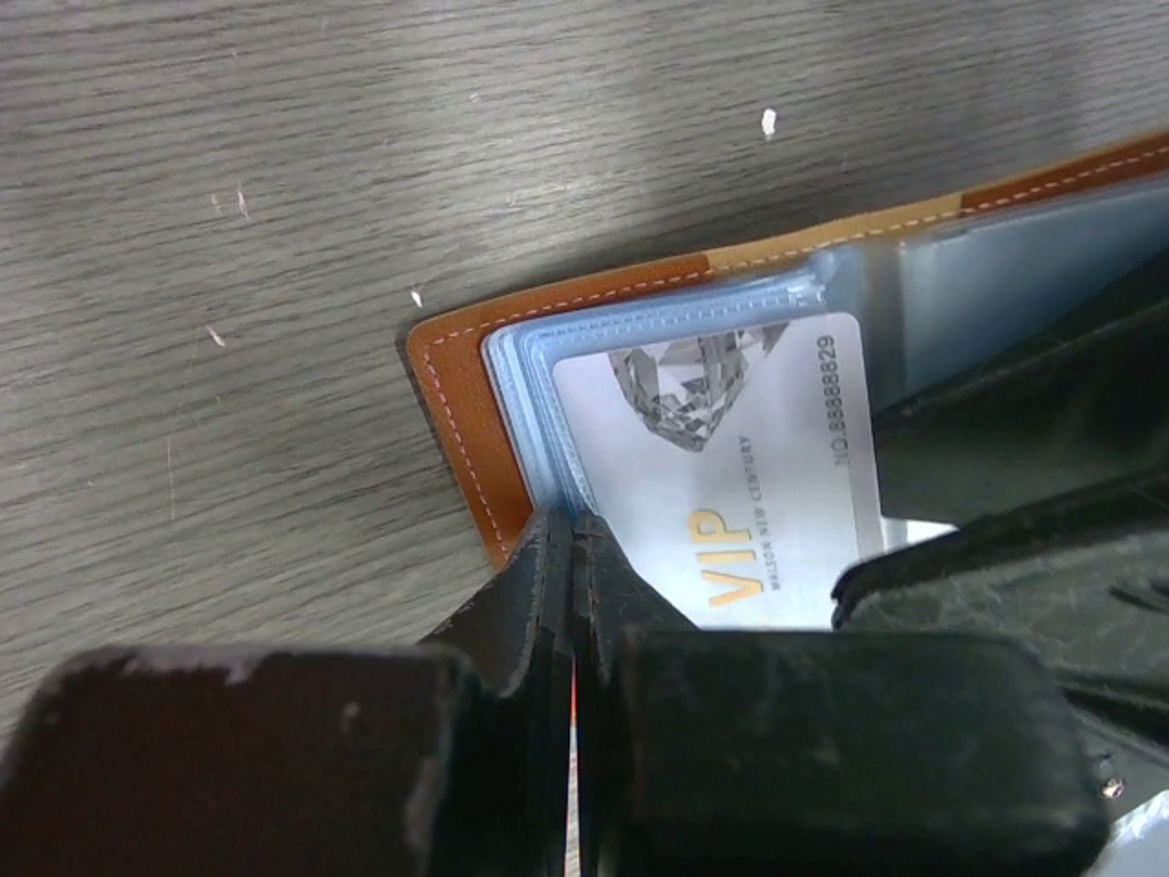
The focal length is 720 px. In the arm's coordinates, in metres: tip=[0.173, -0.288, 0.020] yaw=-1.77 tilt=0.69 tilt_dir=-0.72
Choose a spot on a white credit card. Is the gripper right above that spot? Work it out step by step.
White credit card: at (731, 477)
Going straight down, the gripper lands at: (556, 515)
Gap right in the picture ≈ 0.026 m
Gap up in the picture ≈ 0.014 m
Picture right, in the arm's axes = (cos(yaw), sin(yaw)) = (cos(-1.77), sin(-1.77)) = (-0.198, -0.980)
Picture up, in the arm's axes = (-sin(yaw), cos(yaw)) = (0.980, -0.198)
Move = gap right * picture right + gap up * picture up = 0.026 * (-0.198, -0.980) + 0.014 * (0.980, -0.198) = (0.009, -0.028) m
New position = tip + move = (0.173, -0.288) + (0.009, -0.028) = (0.182, -0.316) m
Distance to move = sqrt(0.009^2 + (-0.028)^2) = 0.029 m
Lined up (within 0.02 m)? 0.029 >= 0.02, so no
